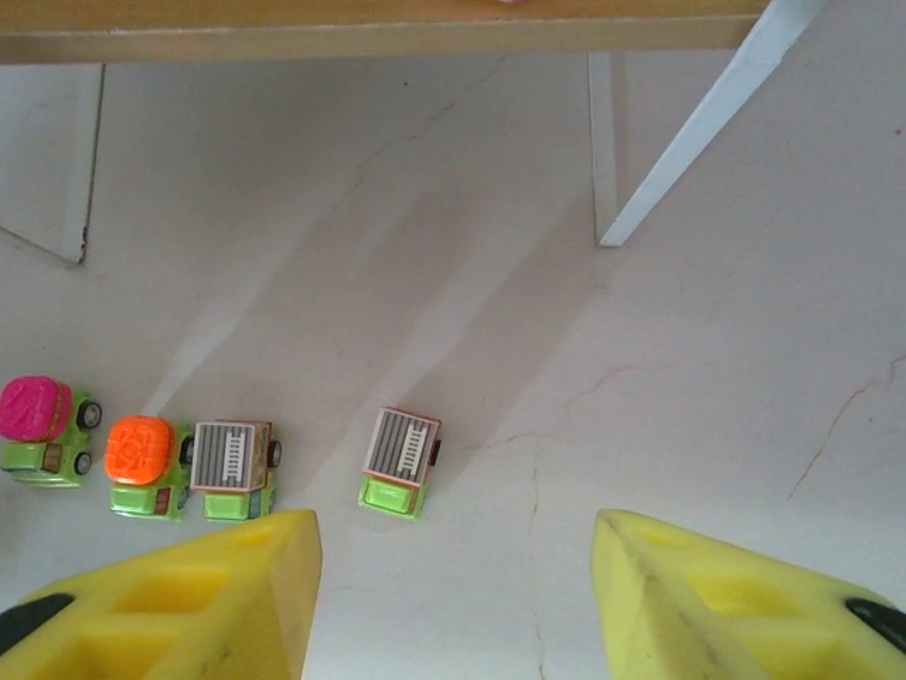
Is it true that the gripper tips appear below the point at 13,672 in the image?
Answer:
No
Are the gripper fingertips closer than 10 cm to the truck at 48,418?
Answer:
No
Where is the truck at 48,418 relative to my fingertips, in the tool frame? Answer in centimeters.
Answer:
18.4 cm left; 7.1 cm down; 13.5 cm forward
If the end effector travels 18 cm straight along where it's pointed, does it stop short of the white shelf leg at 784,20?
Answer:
No
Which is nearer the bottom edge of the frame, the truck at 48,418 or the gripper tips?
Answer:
The gripper tips
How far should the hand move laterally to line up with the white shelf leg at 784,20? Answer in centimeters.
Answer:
7.3 cm right
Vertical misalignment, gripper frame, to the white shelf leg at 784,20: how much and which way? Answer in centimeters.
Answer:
8.1 cm up
